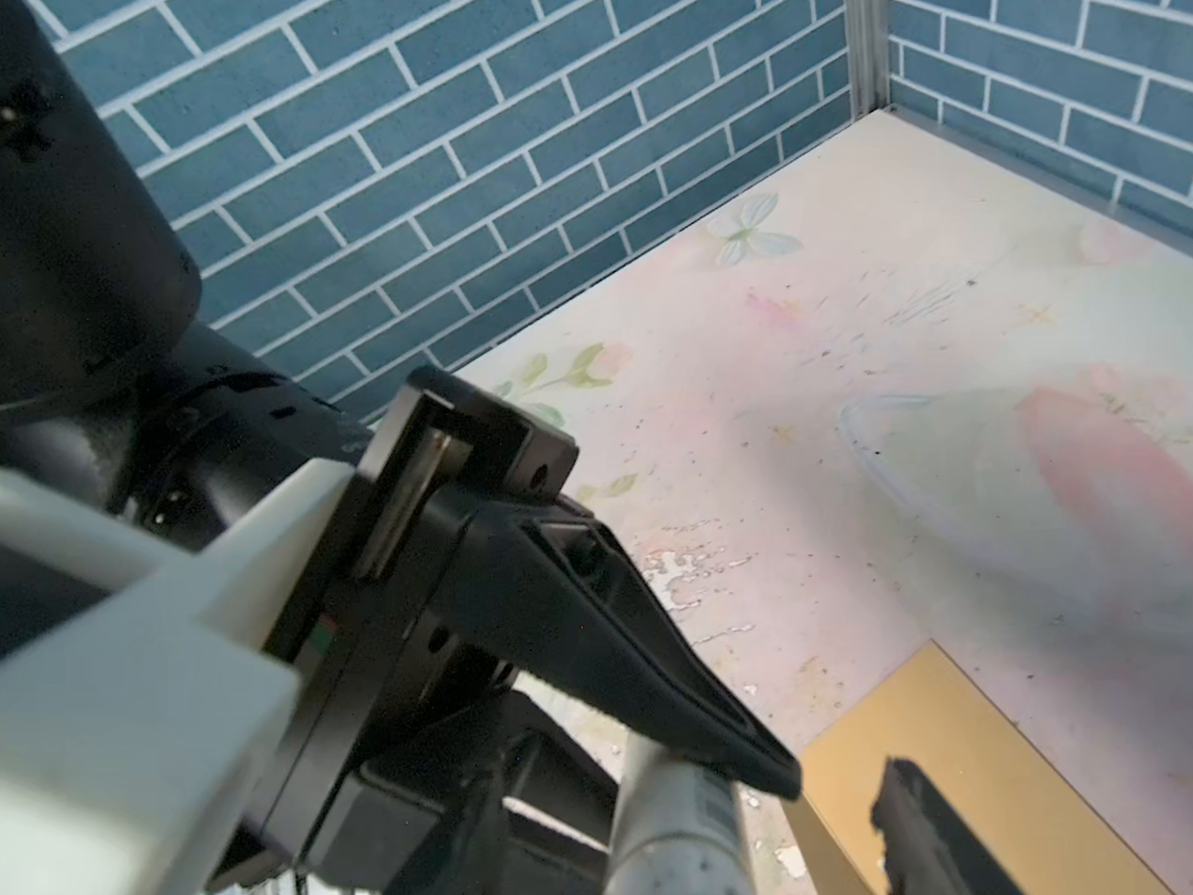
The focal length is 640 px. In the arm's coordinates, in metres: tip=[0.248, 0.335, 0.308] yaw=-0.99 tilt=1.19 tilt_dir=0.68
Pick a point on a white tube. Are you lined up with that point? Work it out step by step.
White tube: at (675, 860)
Going straight down, the gripper lands at: (686, 807)
Offset right in the image ≈ -0.001 m
Offset up in the image ≈ -0.007 m
Image right, in the arm's axes = (cos(yaw), sin(yaw)) = (cos(-0.99), sin(-0.99)) = (0.549, -0.836)
Image up, in the arm's axes = (-sin(yaw), cos(yaw)) = (0.836, 0.549)
Move = offset right · image right + offset up · image up = -0.001 · (0.549, -0.836) + (-0.007) · (0.836, 0.549) = (-0.006, -0.003) m
Goal = tip + move = (0.248, 0.335) + (-0.006, -0.003) = (0.242, 0.332) m
Distance to move = √((-0.006)² + (-0.003)²) = 0.007 m
Lined up (within 0.02 m)? 0.007 < 0.02, so yes
